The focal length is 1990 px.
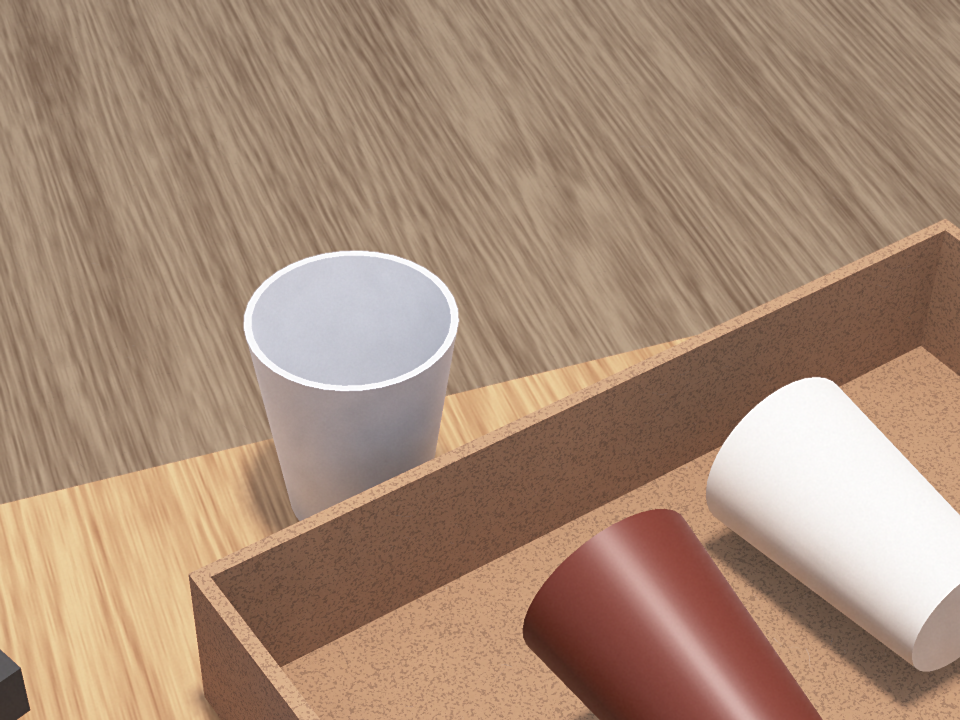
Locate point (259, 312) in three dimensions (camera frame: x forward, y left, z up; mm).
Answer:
(841, 93, 20)

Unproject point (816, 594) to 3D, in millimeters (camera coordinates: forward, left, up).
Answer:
(854, -144, -101)

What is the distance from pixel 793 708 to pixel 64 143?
1.87 metres

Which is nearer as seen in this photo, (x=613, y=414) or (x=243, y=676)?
(x=243, y=676)

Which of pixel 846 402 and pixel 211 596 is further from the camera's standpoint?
pixel 846 402

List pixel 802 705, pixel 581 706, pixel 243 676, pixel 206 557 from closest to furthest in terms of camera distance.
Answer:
pixel 802 705 → pixel 243 676 → pixel 581 706 → pixel 206 557

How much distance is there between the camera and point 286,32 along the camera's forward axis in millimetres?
2595

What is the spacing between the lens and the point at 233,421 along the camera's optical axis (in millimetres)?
2049

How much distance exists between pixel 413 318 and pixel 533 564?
11.9 centimetres

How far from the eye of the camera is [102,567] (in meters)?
0.86

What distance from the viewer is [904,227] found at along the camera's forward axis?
2301 mm

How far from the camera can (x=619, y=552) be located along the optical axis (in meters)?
0.71

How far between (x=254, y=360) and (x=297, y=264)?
5.7 centimetres

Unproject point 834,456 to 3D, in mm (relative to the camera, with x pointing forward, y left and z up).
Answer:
(813, -145, -39)

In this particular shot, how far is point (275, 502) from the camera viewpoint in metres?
0.90

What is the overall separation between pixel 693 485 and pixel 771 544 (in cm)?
8.1

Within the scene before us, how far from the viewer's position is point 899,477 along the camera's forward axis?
0.81 meters

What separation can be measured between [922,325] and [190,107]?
163.5 centimetres

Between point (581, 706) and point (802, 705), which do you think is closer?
point (802, 705)

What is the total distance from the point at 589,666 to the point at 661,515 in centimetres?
6.2

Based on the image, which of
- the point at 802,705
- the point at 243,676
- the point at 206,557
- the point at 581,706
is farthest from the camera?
the point at 206,557

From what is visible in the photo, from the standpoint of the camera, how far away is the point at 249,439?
6.658 feet

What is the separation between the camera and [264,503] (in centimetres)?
89.5
